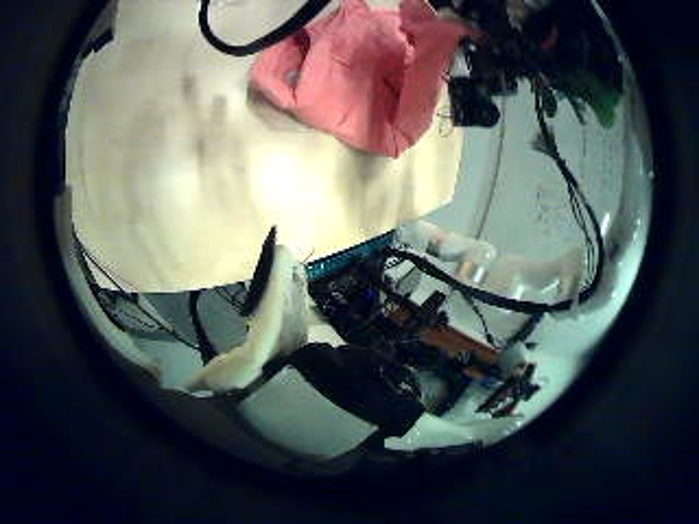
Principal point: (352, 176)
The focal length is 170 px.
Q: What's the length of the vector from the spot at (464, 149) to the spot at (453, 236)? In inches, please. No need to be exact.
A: 35 inches
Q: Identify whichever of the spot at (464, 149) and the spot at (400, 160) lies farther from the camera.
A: the spot at (464, 149)
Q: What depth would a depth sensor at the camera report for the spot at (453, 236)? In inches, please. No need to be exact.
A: 17 inches
